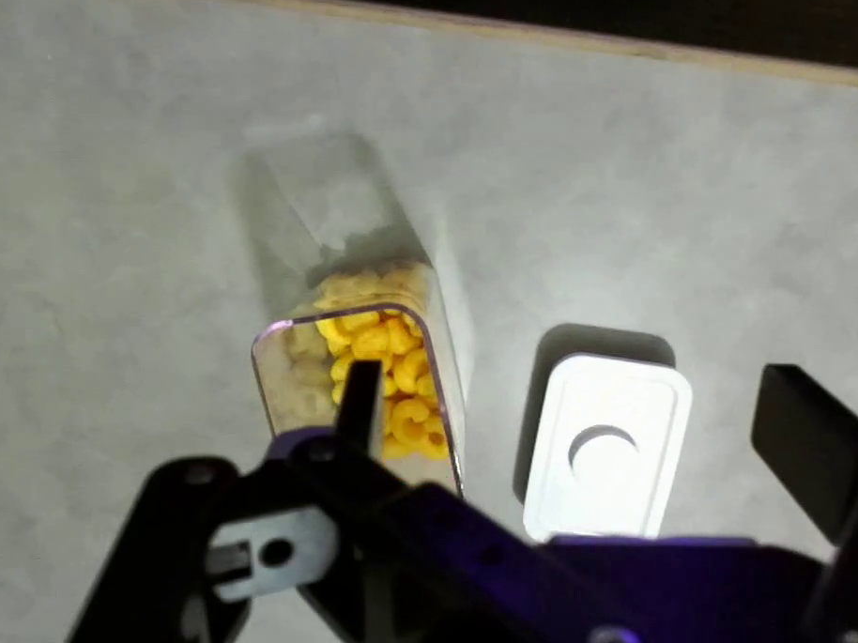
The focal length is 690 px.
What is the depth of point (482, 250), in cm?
51.3
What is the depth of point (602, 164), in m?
0.491
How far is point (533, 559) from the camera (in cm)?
8.3
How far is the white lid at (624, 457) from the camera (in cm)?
56.0
